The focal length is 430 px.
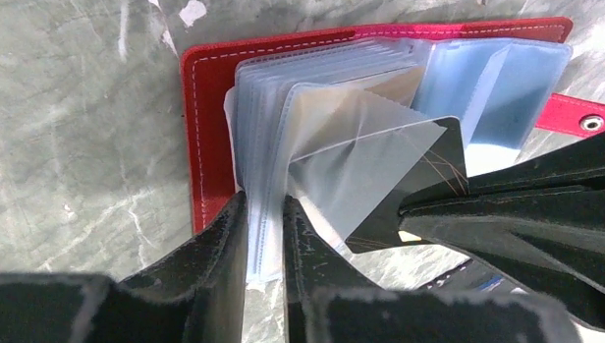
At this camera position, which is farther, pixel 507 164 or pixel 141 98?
pixel 507 164

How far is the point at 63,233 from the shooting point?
0.14m

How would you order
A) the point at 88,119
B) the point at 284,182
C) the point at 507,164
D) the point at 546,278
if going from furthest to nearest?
1. the point at 507,164
2. the point at 546,278
3. the point at 284,182
4. the point at 88,119

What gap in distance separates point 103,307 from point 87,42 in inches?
3.54

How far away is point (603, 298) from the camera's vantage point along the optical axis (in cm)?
15.6

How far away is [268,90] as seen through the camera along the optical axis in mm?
118

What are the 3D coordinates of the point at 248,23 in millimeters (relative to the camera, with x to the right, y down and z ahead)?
(-16, -43, 122)

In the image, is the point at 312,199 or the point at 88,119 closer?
the point at 88,119

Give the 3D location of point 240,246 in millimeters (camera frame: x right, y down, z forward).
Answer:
(-16, 19, 106)

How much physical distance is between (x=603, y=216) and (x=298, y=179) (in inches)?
3.46

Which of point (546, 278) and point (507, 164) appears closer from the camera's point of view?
point (546, 278)

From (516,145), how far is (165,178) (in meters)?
0.15

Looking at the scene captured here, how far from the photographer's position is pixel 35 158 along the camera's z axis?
117mm

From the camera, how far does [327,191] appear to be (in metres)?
0.15

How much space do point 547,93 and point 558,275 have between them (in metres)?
0.07

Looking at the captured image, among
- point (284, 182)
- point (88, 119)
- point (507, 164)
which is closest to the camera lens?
point (88, 119)

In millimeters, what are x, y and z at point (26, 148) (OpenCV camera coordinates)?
(-77, -6, 114)

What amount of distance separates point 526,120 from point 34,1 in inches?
7.18

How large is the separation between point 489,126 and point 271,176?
0.359ft

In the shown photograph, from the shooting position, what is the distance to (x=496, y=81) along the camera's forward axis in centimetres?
17.7

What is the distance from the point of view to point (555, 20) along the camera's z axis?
0.19 m

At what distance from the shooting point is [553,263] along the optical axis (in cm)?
14.6

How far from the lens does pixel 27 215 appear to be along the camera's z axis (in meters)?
0.13
